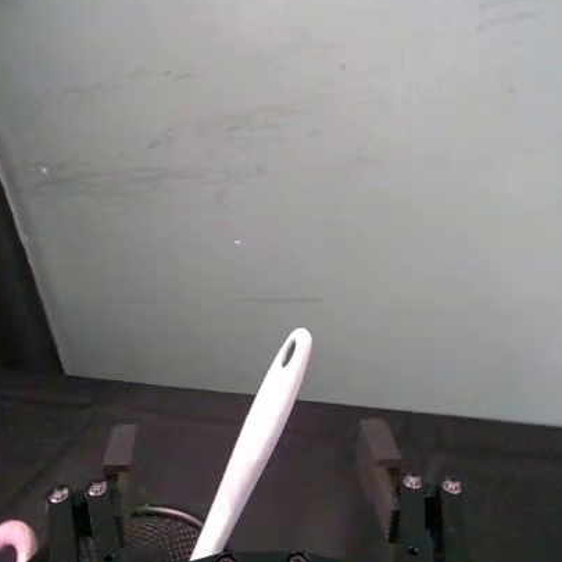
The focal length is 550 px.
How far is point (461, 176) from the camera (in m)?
0.63
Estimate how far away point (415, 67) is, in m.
0.61
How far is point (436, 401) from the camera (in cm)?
74.0
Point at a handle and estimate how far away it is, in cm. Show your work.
Pixel: (265, 418)
Endpoints: (237, 440), (271, 454)
Size in pixels = sqrt((271 - 237)^2 + (454 - 440)^2) = 37 px
Real size: about 1.3 cm
Distance = focal length * real size / size in pixels = 550 * 1.3 / 37 = 19.3 cm
